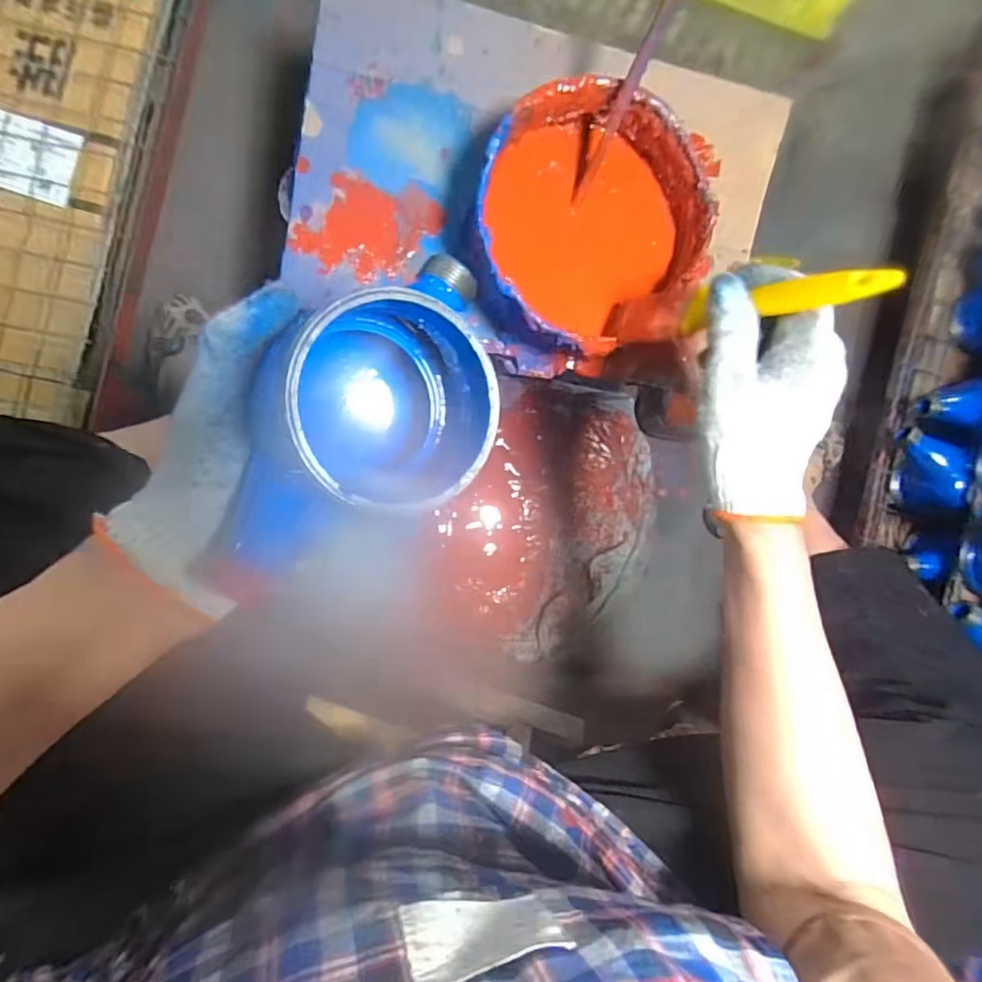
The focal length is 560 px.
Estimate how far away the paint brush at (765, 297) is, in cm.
33.9
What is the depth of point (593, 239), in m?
0.372
